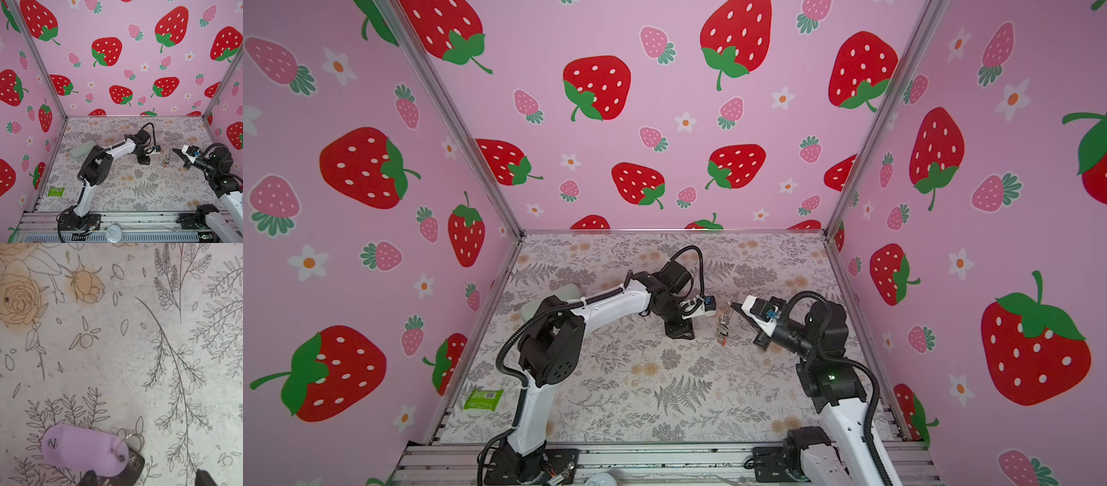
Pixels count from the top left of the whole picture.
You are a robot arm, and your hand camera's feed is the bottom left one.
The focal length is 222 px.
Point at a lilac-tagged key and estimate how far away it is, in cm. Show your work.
Location: (84, 450)
Opposite edges: (41, 441), (128, 459)
Size in pixels = √((128 - 41)² + (459 - 441)²) = 89 px
Physical size ≈ 5.1 cm
Distance = focal length · physical size / size in pixels = 222 · 5.1 / 89 = 12.7 cm
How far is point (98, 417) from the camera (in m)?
0.130
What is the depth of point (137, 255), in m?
0.134
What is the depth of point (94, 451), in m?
0.128
